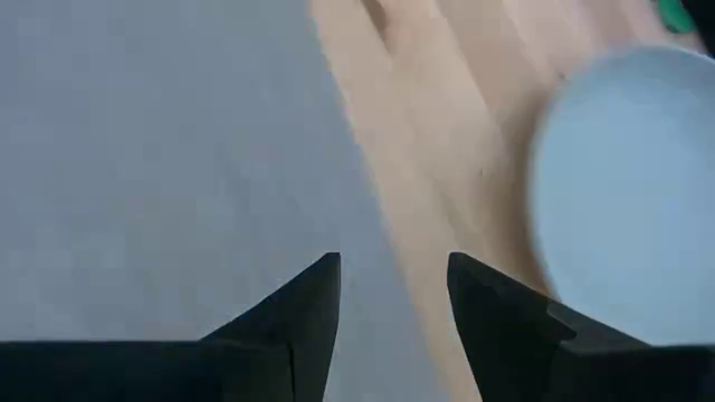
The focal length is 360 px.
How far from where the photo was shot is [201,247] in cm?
16.8

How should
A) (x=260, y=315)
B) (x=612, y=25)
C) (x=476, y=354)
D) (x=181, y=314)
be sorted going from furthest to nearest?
1. (x=612, y=25)
2. (x=181, y=314)
3. (x=476, y=354)
4. (x=260, y=315)

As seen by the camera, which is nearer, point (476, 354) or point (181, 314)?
point (476, 354)

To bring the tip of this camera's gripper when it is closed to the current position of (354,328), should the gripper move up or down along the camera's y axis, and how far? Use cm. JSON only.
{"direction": "down", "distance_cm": 4.3}

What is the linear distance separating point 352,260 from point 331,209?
28 mm

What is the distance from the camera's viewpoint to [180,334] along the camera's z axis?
0.161 m

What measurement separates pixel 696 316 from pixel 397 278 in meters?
0.185

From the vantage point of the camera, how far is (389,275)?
18.6cm

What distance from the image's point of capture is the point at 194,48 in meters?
0.180

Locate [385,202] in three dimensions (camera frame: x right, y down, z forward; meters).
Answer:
(0.014, 0.000, 0.191)

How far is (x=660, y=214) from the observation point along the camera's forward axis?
0.735 feet

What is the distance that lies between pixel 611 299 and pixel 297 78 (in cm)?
21.2

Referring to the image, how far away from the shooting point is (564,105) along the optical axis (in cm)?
21.2

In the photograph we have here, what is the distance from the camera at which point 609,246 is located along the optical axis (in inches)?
8.33

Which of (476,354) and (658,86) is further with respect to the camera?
(658,86)

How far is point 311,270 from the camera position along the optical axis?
0.089 meters

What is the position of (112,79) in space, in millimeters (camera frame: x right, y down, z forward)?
(-116, -58, 169)

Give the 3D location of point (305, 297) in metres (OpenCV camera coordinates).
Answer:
(-0.011, 0.019, 0.074)

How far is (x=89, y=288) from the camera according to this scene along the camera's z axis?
0.154 m

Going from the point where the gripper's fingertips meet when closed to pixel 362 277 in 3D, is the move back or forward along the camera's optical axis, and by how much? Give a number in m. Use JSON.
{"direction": "forward", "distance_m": 0.074}

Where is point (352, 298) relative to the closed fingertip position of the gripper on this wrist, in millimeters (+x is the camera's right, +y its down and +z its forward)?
(-14, 29, 71)

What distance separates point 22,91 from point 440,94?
20.2 cm

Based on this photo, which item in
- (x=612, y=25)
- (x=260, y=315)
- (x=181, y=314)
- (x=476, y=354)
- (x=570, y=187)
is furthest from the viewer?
(x=612, y=25)

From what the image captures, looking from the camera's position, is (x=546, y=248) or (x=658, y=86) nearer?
(x=546, y=248)

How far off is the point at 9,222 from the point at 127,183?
1.86 inches

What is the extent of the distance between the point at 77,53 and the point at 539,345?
0.706 feet

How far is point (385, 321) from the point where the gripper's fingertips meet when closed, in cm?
8.4
